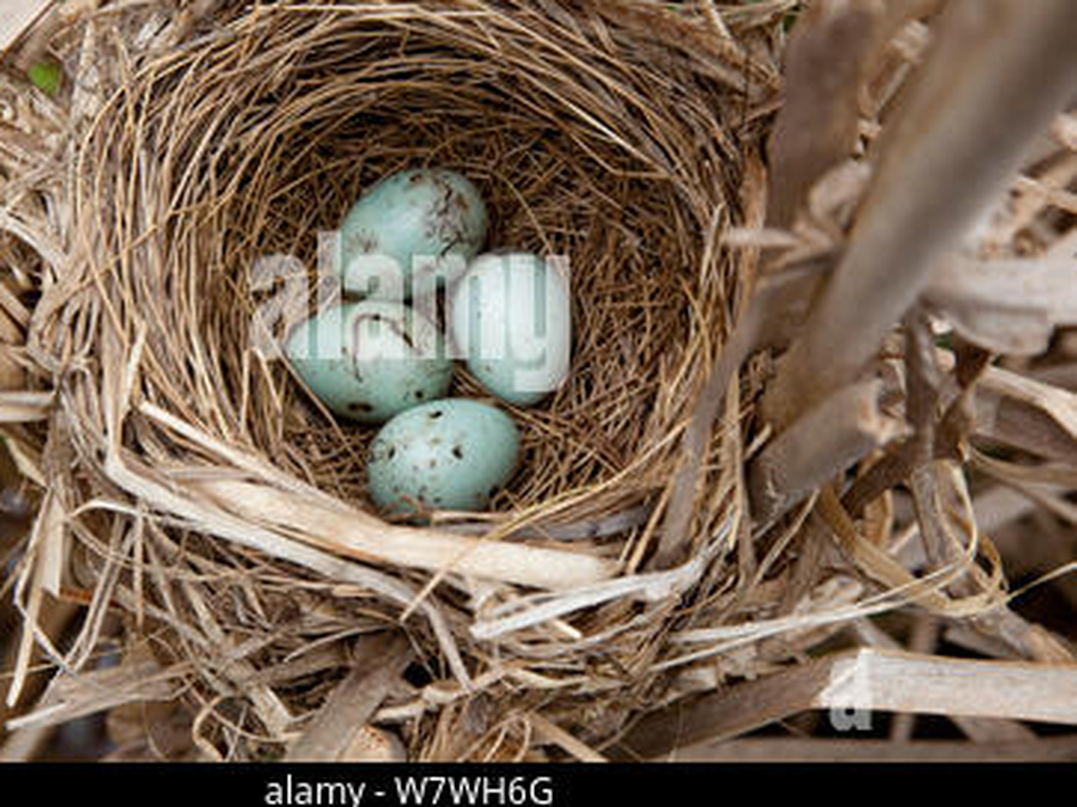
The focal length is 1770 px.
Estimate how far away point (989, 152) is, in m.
0.171
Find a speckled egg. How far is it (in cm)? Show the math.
Position in the image: (369, 360)
Opposite edges: (286, 351), (452, 369)
Size in pixels = √((452 - 286)² + (369 - 351)²) = 167 px
Actual size ≈ 2.6 cm
Depth = focal length × actual size / size in pixels = 1770 × 2.6 / 167 = 27.6 cm
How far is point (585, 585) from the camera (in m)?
0.221
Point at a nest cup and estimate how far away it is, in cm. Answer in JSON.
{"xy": [292, 470], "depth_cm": 26.6}
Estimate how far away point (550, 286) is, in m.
0.272
